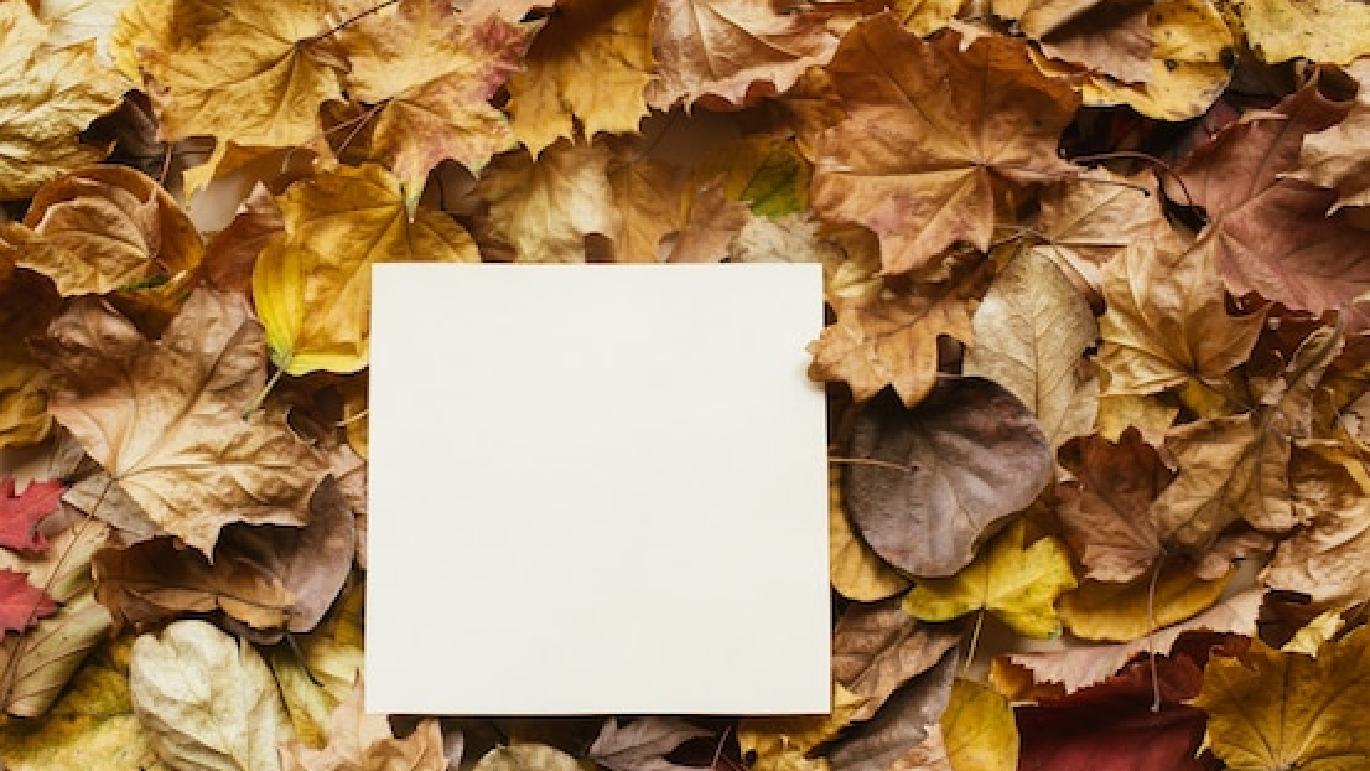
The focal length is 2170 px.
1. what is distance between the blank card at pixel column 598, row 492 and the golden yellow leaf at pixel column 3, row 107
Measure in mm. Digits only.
235
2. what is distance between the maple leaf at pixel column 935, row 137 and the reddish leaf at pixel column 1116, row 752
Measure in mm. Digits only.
207
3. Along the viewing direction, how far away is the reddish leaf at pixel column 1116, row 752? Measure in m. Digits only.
0.700
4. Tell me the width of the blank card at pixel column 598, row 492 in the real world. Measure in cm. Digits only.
14.9
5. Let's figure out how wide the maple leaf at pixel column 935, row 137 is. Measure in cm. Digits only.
8.7
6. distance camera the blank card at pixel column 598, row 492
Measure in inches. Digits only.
28.2
